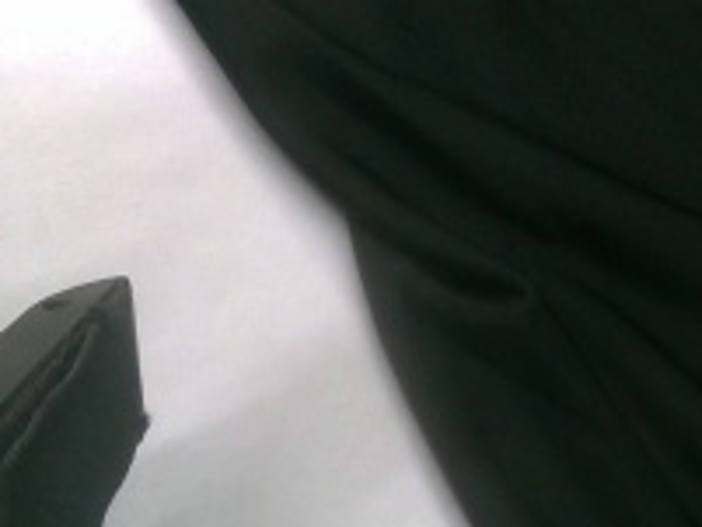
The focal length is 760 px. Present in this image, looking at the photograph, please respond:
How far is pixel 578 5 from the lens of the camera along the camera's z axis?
0.650ft

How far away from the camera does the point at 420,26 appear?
0.186 metres

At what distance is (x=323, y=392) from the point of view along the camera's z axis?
5.46 inches

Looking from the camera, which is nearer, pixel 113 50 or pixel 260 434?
pixel 260 434

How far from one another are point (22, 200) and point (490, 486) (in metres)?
0.104

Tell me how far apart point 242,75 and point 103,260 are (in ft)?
0.180

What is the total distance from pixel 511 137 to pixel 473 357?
0.183 ft

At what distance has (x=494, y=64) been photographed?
0.184 m

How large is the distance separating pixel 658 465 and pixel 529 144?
0.075m

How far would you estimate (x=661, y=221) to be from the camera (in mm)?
169

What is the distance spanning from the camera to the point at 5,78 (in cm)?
16.2

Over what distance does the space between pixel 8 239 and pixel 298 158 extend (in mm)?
60

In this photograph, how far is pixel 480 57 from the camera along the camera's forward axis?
0.184 m

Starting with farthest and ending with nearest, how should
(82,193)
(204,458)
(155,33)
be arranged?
1. (155,33)
2. (82,193)
3. (204,458)

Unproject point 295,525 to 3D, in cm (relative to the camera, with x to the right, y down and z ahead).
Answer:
(-0.9, 4.4, 12.7)

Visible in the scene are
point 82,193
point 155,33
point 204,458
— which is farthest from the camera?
point 155,33

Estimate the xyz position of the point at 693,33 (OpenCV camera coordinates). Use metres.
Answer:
(0.090, -0.061, 0.200)

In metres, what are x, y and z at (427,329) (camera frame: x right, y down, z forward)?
(0.015, 0.013, 0.148)

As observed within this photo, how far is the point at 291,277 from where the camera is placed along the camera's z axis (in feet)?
0.490

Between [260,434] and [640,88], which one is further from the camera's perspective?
[640,88]

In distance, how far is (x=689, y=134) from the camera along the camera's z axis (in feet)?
0.600

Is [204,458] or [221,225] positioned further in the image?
[221,225]

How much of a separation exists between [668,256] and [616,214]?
0.014m
